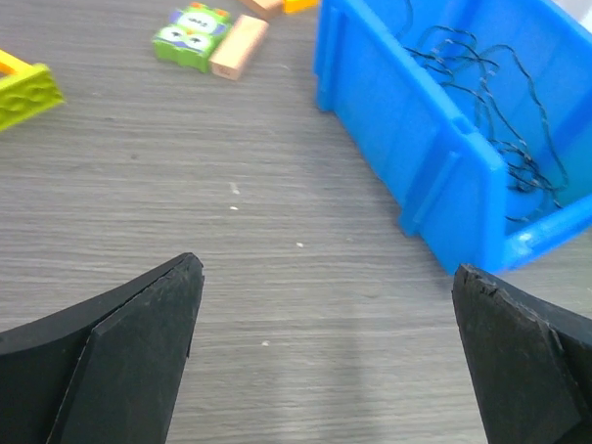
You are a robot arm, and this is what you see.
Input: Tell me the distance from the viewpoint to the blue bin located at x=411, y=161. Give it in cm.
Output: It's roughly 27.5 cm from the lens.
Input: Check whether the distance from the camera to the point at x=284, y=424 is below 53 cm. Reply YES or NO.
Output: YES
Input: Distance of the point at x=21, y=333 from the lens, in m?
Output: 0.086 m or so.
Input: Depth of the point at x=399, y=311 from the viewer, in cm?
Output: That's 27.8 cm.
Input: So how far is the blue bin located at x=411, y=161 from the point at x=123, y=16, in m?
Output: Estimated: 0.320 m.
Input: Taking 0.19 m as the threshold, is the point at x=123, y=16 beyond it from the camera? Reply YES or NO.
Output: YES
